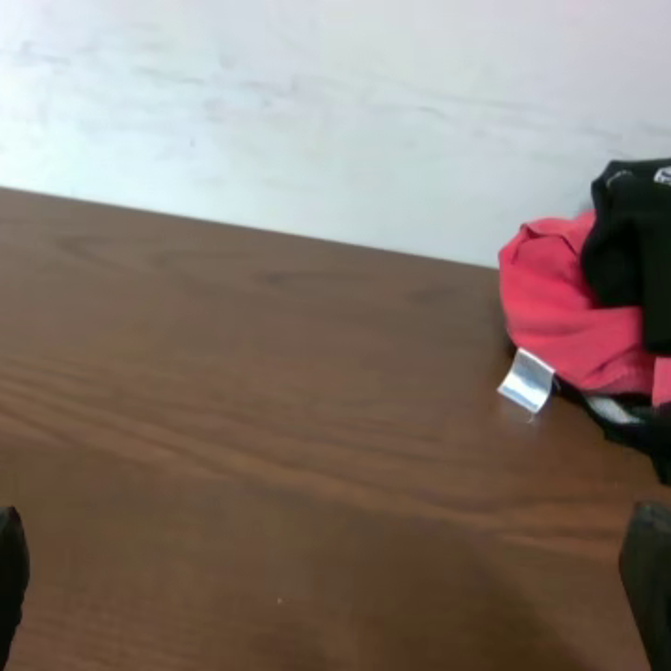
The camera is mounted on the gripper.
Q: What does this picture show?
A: A brown wood-grain surface against a pale wall, with a pile of red and black fabric at the right and dark gripper tips at the lower edges.
Q: I'm aiming for the red-orange shirt at (x=576, y=308): left or right from here? Use a full sentence.
A: To bring the tool in line with the red-orange shirt at (x=576, y=308), nudge it right.
Q: What's the range from the camera to the red-orange shirt at (x=576, y=308)? Use a full sentence.
A: The camera is separated from the red-orange shirt at (x=576, y=308) by 41.1 cm.
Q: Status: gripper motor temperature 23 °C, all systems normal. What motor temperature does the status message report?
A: 23 °C
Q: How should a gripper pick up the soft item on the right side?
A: Pinch a raised fold and lift gently.
